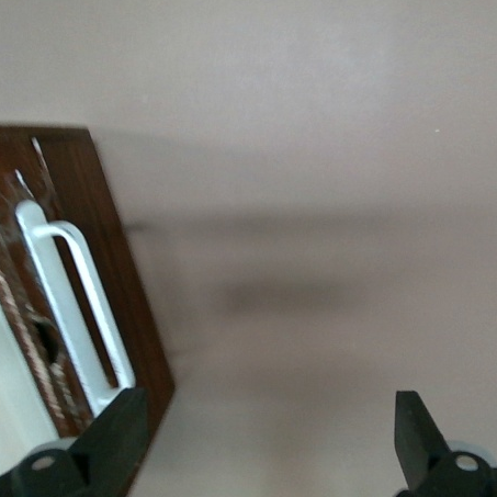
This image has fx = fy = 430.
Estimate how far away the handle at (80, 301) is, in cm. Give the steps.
True size ~ 4.8 cm
Edge pixels: (52, 312), (105, 293)
Size in pixels = sqrt((105 - 52)**2 + (312 - 293)**2) = 56 px
Distance = focal length * true size / size in pixels = 430 * 4.8 / 56 = 36.9 cm
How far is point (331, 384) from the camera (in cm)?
58.8
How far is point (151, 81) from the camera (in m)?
0.469
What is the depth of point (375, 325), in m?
0.563
